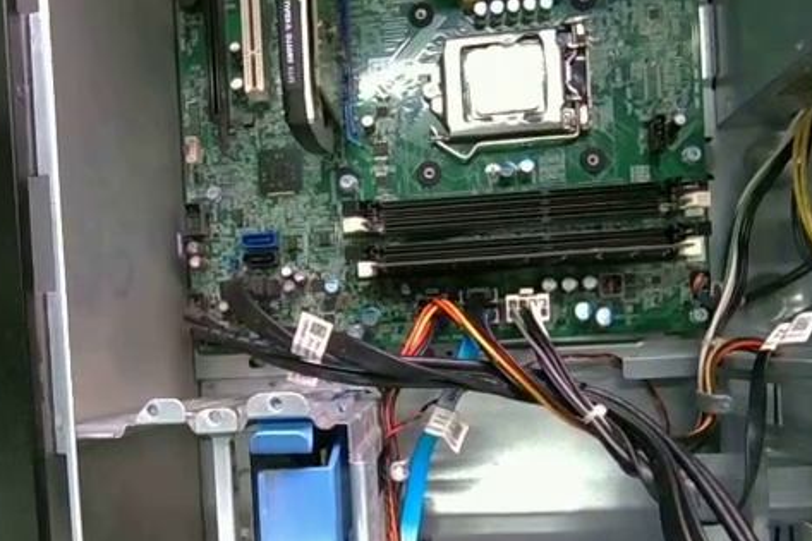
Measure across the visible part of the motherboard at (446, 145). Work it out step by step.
Real size ≈ 24.1 cm
Edge pixels: (184, 145), (704, 145)
Size in pixels = 704 − 184 = 520 px
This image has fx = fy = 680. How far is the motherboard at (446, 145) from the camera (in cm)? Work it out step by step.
Depth = focal length × real size / size in pixels = 680 × 24.1 / 520 = 31.5 cm
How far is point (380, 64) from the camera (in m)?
0.320
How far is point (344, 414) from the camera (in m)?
0.209
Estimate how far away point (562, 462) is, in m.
0.333
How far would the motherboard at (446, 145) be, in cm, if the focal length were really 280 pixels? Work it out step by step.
Depth = focal length × real size / size in pixels = 280 × 24.1 / 520 = 13.0 cm
